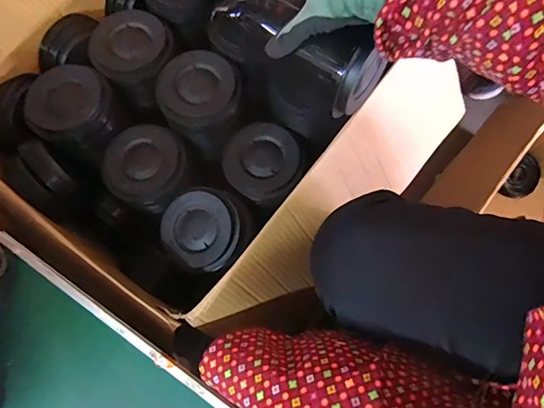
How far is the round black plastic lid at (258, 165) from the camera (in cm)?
63.5
